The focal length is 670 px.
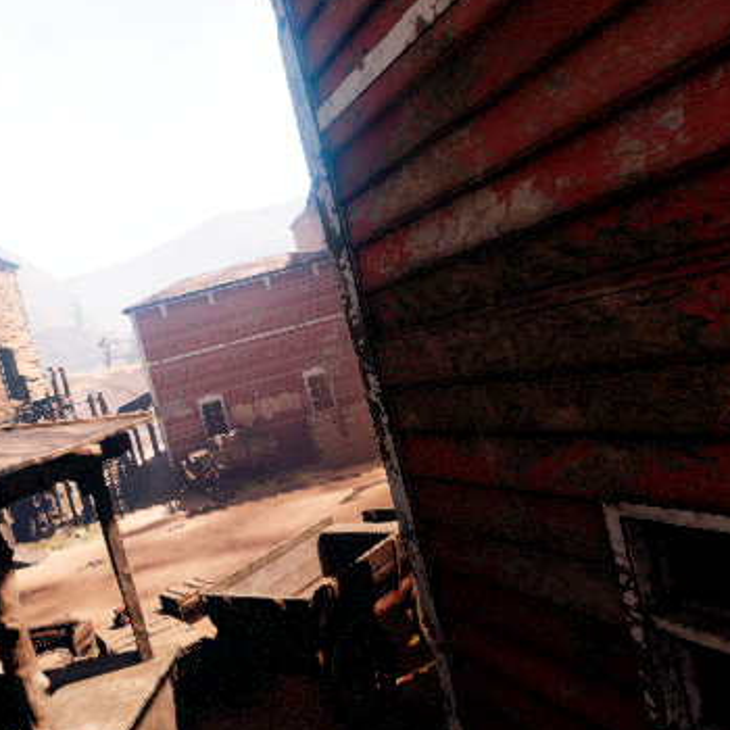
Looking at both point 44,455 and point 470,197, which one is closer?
point 470,197

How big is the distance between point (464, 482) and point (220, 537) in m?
14.8

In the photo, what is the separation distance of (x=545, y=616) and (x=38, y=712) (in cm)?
445

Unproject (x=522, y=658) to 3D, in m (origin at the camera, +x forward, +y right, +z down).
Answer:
(2.76, 0.61, 1.19)

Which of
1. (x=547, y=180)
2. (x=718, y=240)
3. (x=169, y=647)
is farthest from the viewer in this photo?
(x=169, y=647)

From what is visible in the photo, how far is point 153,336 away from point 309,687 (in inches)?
699

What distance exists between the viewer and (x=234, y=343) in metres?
24.0

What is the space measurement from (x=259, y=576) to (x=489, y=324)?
662cm

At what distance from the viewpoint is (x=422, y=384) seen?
2940 millimetres

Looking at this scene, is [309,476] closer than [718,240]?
No

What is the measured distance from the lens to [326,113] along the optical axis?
10.0 ft

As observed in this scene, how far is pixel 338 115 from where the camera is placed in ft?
9.76

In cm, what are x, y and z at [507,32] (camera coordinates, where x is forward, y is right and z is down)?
(212, 39, -96)

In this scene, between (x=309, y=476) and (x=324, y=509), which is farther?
(x=309, y=476)

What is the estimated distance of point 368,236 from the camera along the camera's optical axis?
3.00m

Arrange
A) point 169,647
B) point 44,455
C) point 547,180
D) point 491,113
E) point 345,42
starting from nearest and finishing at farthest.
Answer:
1. point 547,180
2. point 491,113
3. point 345,42
4. point 44,455
5. point 169,647

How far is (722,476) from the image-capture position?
6.07ft

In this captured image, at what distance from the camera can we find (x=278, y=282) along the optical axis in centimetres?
2423

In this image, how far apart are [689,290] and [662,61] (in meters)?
0.54

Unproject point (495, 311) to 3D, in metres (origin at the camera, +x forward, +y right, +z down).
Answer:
(2.43, 0.43, -0.17)

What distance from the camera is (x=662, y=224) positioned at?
72.8 inches

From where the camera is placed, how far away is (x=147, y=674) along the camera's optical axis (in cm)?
685

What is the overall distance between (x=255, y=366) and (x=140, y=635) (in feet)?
56.6
